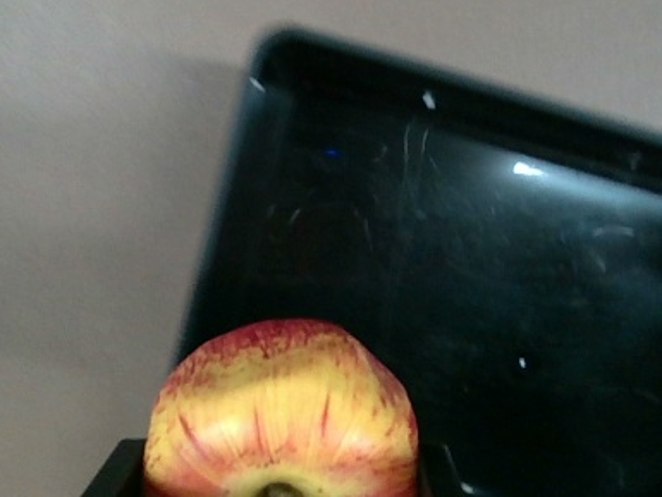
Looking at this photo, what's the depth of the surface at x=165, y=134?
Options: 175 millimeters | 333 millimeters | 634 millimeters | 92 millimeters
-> 333 millimeters
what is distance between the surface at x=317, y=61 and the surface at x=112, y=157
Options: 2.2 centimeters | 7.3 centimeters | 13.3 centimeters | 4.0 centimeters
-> 13.3 centimeters
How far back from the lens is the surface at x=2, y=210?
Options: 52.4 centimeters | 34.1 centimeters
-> 34.1 centimeters
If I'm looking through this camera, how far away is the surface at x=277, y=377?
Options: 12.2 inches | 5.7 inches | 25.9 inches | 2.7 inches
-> 5.7 inches
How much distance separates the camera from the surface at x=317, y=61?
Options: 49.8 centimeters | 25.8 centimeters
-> 25.8 centimeters
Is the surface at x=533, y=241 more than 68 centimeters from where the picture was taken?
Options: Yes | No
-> No
